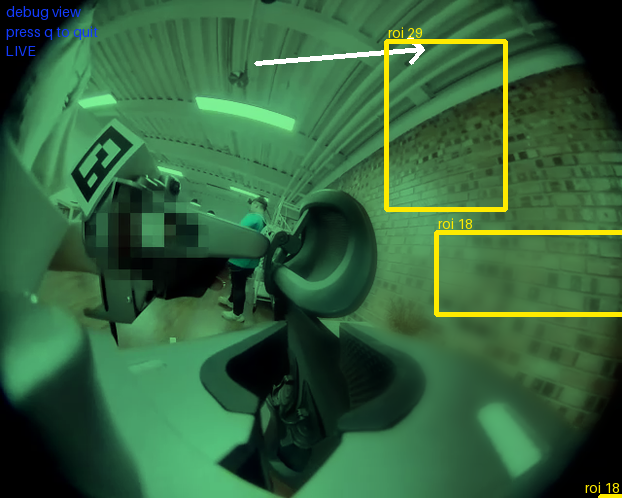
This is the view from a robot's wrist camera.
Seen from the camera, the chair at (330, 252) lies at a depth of 9 inches.
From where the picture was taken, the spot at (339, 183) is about 79 inches away.
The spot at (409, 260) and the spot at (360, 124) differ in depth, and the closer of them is the spot at (409, 260).
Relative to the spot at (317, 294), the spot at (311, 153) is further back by 70 inches.
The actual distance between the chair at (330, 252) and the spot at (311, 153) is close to 88 inches.
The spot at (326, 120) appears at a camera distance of 66 inches.
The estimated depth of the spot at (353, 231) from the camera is 8 inches.
